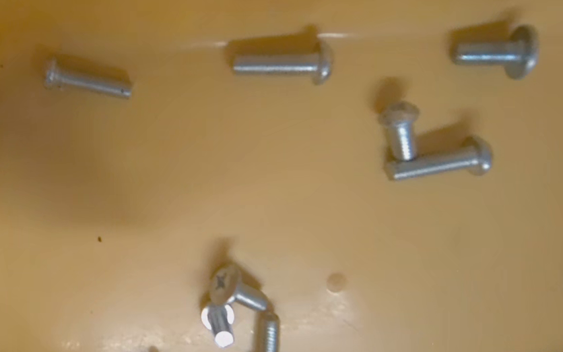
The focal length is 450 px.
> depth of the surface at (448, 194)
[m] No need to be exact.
0.14
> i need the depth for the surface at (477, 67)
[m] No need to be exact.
0.13
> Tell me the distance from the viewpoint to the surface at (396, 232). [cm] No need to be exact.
14
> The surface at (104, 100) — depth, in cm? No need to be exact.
10
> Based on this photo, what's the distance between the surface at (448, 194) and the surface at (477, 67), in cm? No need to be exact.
3
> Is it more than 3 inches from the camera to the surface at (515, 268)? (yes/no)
Yes
